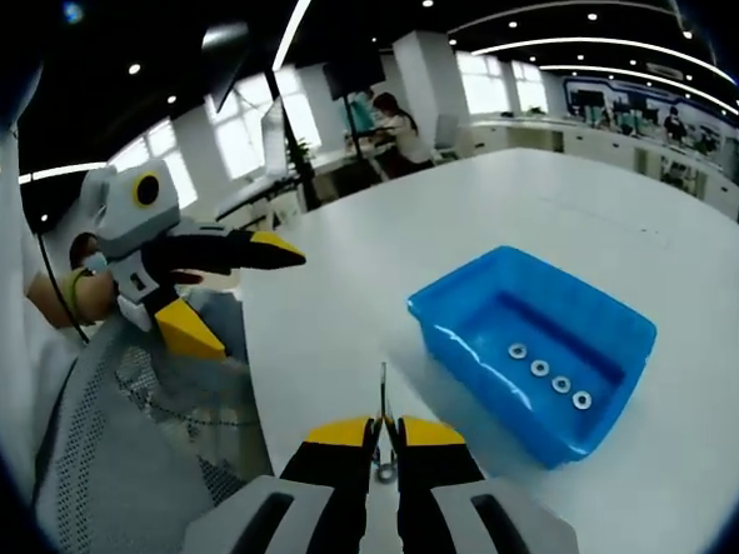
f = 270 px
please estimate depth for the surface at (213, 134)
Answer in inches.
around 122.7 inches

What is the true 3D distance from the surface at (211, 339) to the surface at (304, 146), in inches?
around 126.6 inches

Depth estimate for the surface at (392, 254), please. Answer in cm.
around 38.3 centimeters

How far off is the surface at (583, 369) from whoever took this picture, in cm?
around 14.7 centimeters

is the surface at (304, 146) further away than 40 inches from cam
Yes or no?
yes

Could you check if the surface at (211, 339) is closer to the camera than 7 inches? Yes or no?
yes

